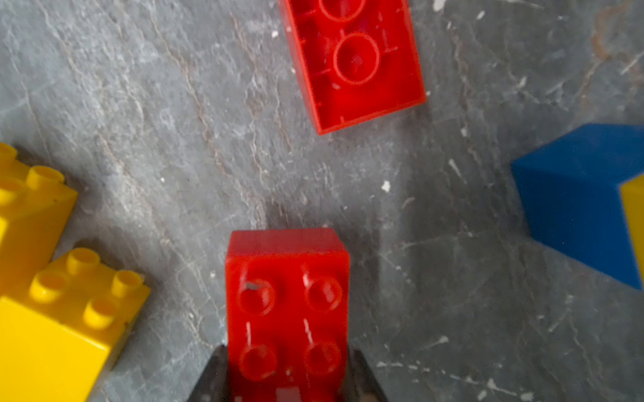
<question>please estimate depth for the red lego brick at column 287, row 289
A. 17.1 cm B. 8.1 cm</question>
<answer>B</answer>
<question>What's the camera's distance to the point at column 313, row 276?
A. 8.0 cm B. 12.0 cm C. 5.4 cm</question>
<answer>A</answer>
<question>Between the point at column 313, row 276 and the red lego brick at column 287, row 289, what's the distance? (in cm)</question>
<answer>0.7 cm</answer>
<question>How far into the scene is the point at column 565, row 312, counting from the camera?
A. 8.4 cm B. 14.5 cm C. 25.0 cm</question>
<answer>B</answer>
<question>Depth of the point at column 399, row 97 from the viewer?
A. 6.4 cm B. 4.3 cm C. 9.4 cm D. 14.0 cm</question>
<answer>C</answer>
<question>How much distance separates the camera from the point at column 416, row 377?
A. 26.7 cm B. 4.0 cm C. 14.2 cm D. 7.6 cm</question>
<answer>C</answer>
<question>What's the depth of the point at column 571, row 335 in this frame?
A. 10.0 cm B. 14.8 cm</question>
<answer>B</answer>
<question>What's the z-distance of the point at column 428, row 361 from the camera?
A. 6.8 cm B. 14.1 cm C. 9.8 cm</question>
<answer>B</answer>
